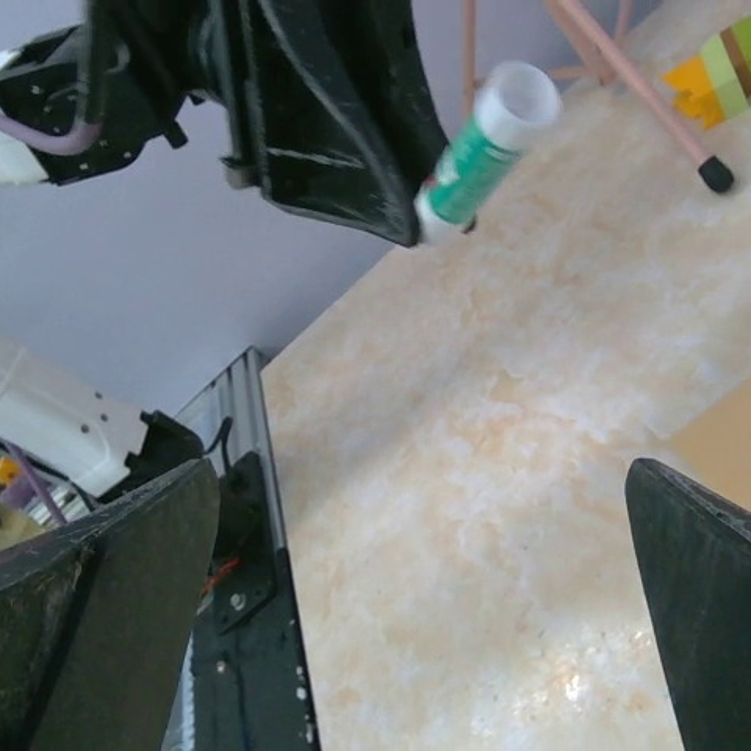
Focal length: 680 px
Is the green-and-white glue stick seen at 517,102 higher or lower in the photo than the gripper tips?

higher

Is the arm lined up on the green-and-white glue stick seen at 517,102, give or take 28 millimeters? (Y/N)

N

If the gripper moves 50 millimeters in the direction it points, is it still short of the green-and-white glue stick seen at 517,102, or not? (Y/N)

Y

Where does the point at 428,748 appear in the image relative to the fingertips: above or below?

below

